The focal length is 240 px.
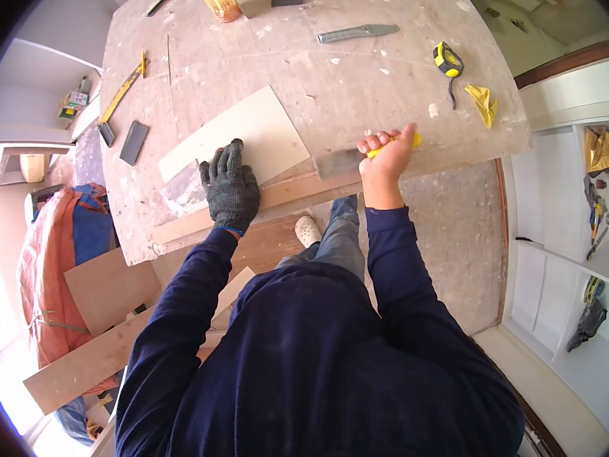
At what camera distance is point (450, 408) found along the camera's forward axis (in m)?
0.13

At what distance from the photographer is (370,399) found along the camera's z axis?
6.16 inches

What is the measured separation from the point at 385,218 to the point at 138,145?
0.60 metres

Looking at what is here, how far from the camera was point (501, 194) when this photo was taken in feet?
3.79

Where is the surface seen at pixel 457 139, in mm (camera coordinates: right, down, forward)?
(339, -203, 421)

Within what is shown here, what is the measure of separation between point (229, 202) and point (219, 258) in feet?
0.34

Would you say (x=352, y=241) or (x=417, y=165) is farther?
(x=352, y=241)

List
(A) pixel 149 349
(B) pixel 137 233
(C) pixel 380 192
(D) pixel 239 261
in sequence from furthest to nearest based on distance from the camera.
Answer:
(D) pixel 239 261 > (B) pixel 137 233 > (C) pixel 380 192 > (A) pixel 149 349

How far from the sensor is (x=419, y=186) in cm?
120.1

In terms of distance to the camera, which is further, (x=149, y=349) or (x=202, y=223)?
(x=202, y=223)

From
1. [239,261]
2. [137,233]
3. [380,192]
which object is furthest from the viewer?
[239,261]

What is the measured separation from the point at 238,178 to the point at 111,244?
1.37 m

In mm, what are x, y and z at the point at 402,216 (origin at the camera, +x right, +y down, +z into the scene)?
(152, -20, 345)

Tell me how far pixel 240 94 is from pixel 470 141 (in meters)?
0.53

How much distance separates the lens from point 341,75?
0.42m

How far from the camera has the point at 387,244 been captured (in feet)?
1.16

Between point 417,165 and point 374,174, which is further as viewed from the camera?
point 417,165

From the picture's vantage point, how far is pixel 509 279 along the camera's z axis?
3.794 ft

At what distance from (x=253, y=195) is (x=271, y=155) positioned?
0.314 feet

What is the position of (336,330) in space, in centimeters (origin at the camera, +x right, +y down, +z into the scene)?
(3.6, 12.1, 25.9)

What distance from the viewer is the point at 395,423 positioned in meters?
0.13

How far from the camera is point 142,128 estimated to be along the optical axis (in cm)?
45.9

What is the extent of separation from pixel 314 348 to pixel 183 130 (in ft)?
1.68
